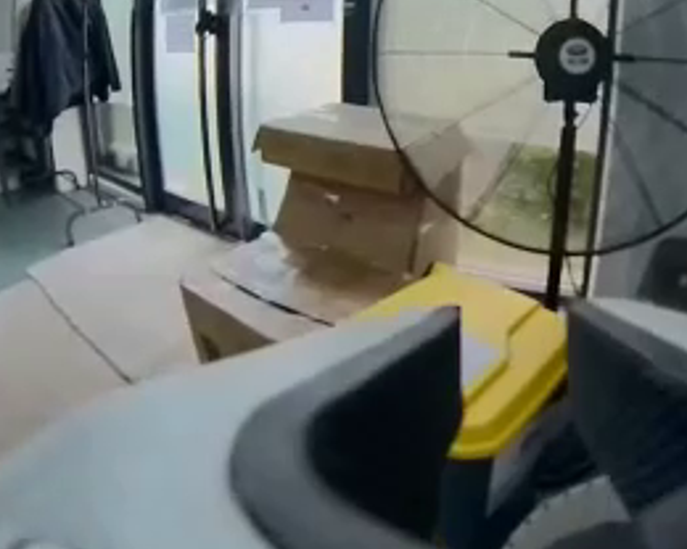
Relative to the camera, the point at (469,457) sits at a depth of 24 in.
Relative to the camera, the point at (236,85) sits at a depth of 74 in.
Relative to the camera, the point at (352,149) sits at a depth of 41 in.
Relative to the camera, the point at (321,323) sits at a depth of 38 in.
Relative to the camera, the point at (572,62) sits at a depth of 22 in.
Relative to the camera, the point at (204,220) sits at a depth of 97 in.
